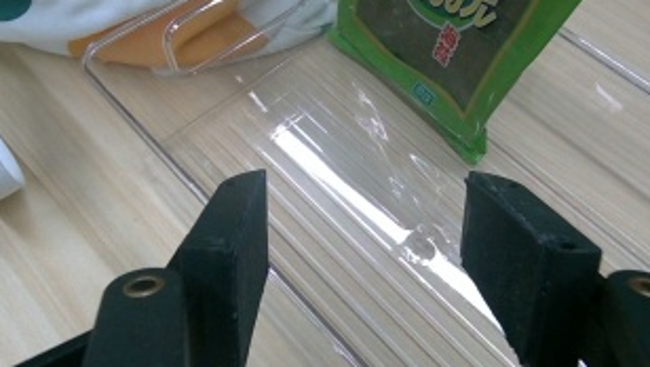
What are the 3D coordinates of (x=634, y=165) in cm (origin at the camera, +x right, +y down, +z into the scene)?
(17.1, -1.0, 25.2)

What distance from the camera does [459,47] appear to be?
7.93 inches

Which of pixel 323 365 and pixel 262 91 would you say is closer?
pixel 323 365

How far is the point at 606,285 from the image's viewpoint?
0.228ft

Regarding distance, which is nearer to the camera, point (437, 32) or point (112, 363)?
point (112, 363)

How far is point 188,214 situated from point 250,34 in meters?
0.105

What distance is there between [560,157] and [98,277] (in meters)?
0.243

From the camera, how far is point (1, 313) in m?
0.198

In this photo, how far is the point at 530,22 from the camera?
6.65 inches

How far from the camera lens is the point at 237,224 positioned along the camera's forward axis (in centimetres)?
7.9

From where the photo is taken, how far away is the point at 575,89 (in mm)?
274

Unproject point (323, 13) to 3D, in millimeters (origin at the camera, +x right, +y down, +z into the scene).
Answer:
(-1, -101, 270)

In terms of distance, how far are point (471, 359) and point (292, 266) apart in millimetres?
89

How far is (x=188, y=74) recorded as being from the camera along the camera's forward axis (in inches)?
10.23

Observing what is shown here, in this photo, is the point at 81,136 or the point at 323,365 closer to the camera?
the point at 323,365

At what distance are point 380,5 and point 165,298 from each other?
0.197 m

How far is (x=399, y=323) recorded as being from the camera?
0.206 meters

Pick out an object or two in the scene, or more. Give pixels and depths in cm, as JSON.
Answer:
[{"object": "tray floor", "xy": [345, 167], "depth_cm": 24.0}]
